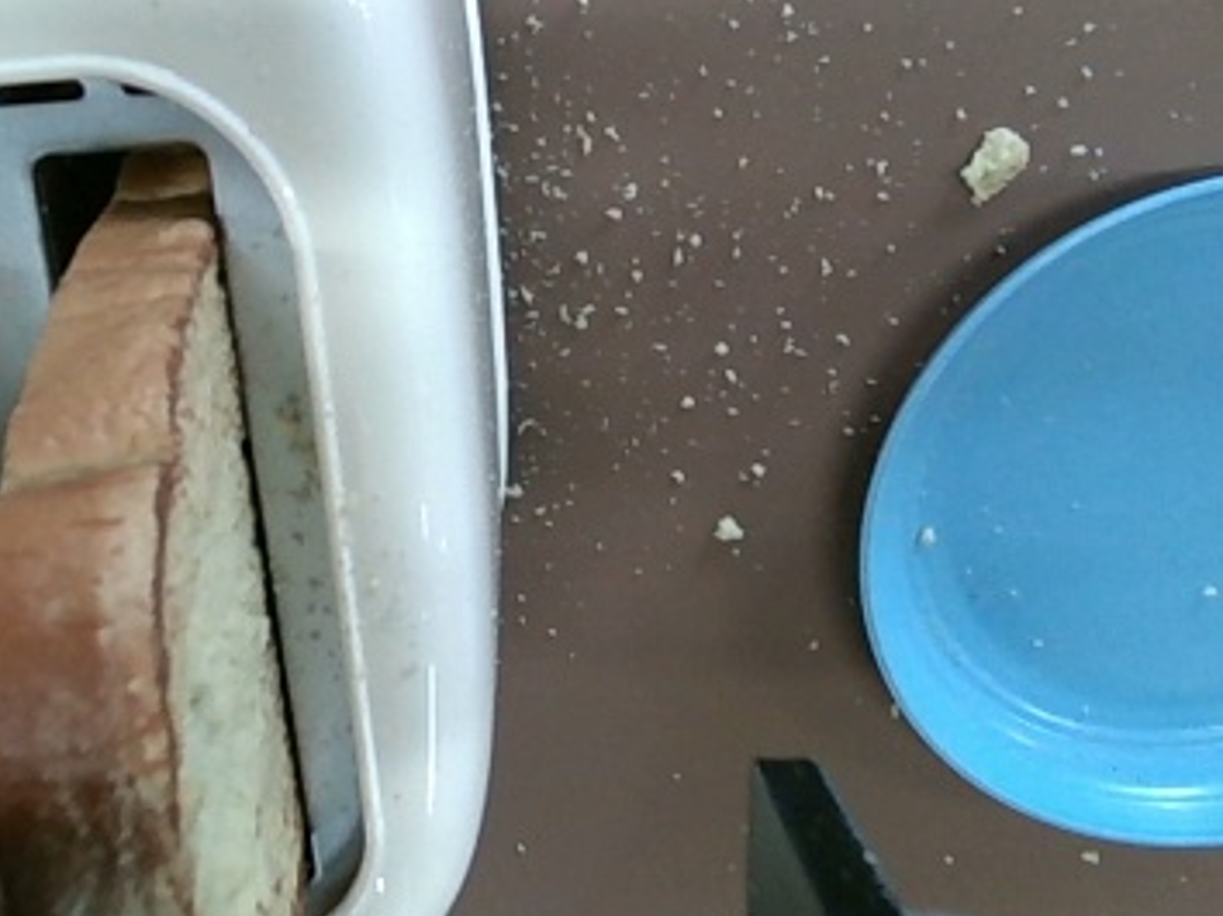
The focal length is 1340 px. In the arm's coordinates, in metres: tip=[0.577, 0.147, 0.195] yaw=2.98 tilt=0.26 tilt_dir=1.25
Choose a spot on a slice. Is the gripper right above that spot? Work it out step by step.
Slice: pixel (133, 769)
Going straight down, the gripper lands at: (389, 606)
Error right in the image ≈ -0.017 m
Error up in the image ≈ 0.030 m (measured parallel to the ground, though from here the point appears below the landing spot)
Image right, in the arm's axes = (cos(yaw), sin(yaw)) = (cos(2.98), sin(2.98)) = (-0.987, 0.161)
Image up, in the arm's axes = (-sin(yaw), cos(yaw)) = (-0.161, -0.987)
Move = error right × image right + error up × image up = -0.017 × (-0.987, 0.161) + 0.030 × (-0.161, -0.987) = (0.012, -0.032) m
Goal = tip + move = (0.577, 0.147) + (0.012, -0.032) = (0.589, 0.115) m
Length of the move = √(0.012² + (-0.032)²) = 0.034 m
Lined up (within 0.02 m)? 0.034 ≥ 0.02, so no
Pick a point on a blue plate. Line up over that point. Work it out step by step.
Blue plate: pixel (1207, 496)
Going straight down, the gripper lands at: (389, 606)
Error right in the image ≈ 0.210 m
Error up in the image ≈ -0.066 m (measured parallel to the ground, though from here the point appears above the landing spot)
Image right, in the arm's axes = (cos(yaw), sin(yaw)) = (cos(2.98), sin(2.98)) = (-0.987, 0.161)
Image up, in the arm's axes = (-sin(yaw), cos(yaw)) = (-0.161, -0.987)
Move = error right × image right + error up × image up = 0.210 × (-0.987, 0.161) + (-0.066) × (-0.161, -0.987) = (-0.197, 0.099) m
Goal = tip + move = (0.577, 0.147) + (-0.197, 0.099) = (0.380, 0.246) m
Length of the move = √((-0.197)² + 0.099²) = 0.220 m
Lined up before the move (within 0.02 m)? 0.220 ≥ 0.02, so no
